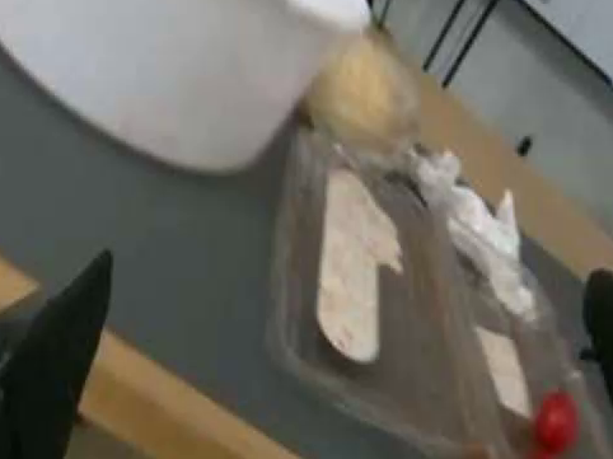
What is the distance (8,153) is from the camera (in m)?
0.259

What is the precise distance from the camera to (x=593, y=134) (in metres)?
3.274

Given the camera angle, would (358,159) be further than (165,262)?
Yes

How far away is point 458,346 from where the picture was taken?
1.180ft

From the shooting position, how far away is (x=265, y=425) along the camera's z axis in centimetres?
25.2

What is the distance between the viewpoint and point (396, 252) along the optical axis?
40.4cm

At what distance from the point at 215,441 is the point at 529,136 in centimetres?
331.2

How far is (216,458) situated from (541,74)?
324.7cm

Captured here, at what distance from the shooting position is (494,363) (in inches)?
15.67

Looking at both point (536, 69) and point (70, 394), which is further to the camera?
point (536, 69)

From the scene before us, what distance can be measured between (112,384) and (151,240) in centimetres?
6.8

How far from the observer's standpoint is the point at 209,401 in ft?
0.792

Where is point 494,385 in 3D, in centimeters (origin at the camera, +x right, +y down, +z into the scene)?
(11.6, 7.3, 37.8)

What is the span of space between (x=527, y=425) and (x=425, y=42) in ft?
9.503

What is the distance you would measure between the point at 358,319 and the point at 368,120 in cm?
15.4

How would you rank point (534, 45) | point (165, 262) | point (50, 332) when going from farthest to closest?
point (534, 45) → point (165, 262) → point (50, 332)

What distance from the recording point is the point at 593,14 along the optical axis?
2910mm

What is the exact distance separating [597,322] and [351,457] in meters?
0.166

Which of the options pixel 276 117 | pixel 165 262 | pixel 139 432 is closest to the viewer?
pixel 139 432

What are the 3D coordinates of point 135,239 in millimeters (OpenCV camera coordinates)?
(-76, 4, 273)

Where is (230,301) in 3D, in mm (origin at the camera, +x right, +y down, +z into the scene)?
(-35, 26, 286)

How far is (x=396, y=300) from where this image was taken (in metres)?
0.371

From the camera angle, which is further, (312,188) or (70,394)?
(312,188)
